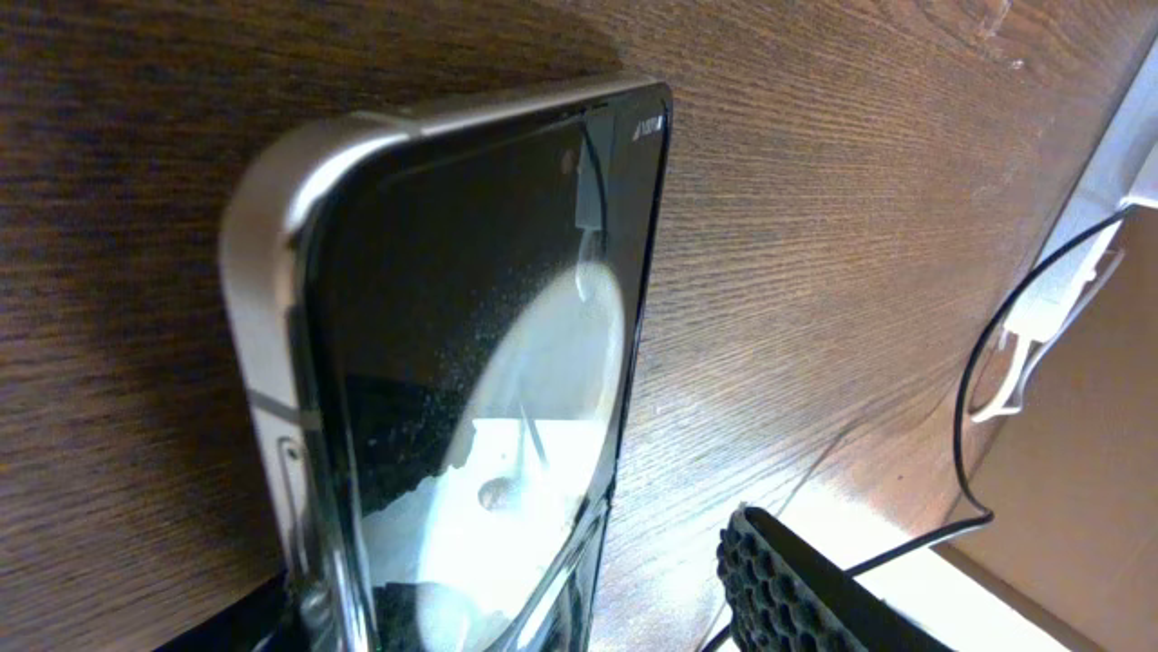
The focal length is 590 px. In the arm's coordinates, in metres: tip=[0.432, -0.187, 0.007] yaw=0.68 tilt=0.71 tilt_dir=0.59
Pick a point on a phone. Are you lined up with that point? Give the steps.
Phone: at (440, 227)
Going straight down, the gripper lands at: (544, 506)
Error right in the picture: about -0.015 m
Error up in the picture: about 0.055 m
Picture right, in the arm's axes = (cos(yaw), sin(yaw)) = (cos(0.68), sin(0.68)) = (0.778, 0.629)
Picture up, in the arm's axes = (-sin(yaw), cos(yaw)) = (-0.629, 0.778)
Move = error right * picture right + error up * picture up = -0.015 * (0.778, 0.629) + 0.055 * (-0.629, 0.778) = (-0.046, 0.033) m
New position = tip + move = (0.432, -0.187) + (-0.046, 0.033) = (0.386, -0.154) m
Length of the move = sqrt((-0.046)^2 + 0.033^2) = 0.057 m
Lined up (within 0.02 m)? 0.057 >= 0.02, so no
